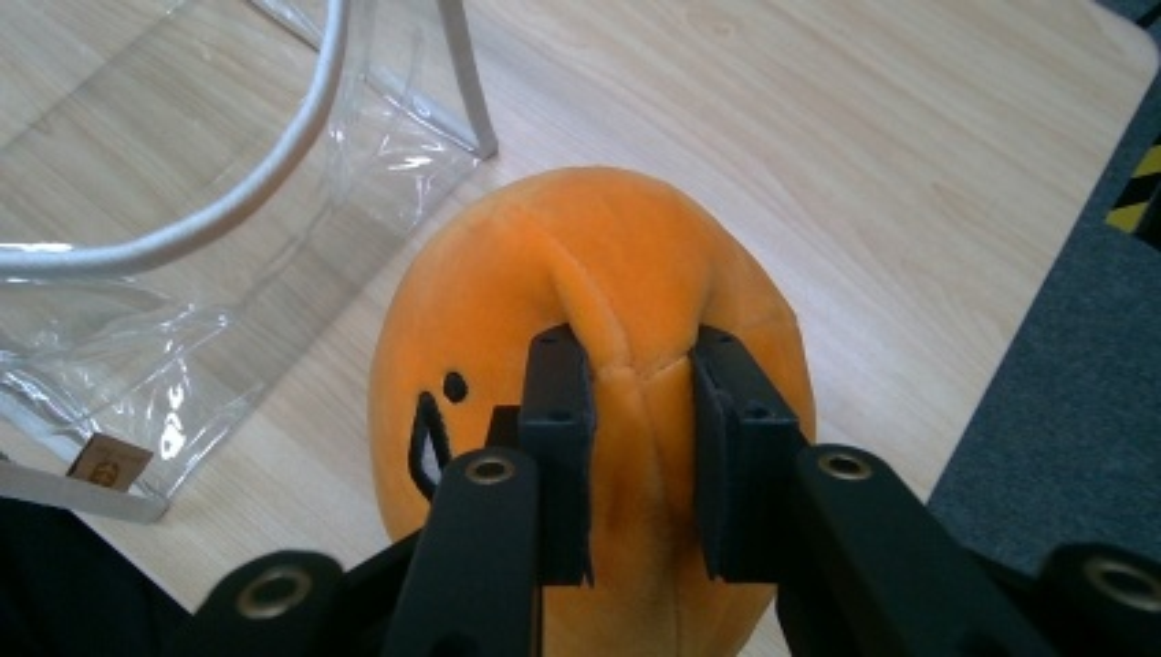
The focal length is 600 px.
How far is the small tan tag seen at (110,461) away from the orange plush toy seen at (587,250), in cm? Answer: 24.1
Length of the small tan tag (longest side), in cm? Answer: 2.5
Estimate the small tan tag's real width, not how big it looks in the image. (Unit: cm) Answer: 1.8
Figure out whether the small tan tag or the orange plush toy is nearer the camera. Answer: orange plush toy
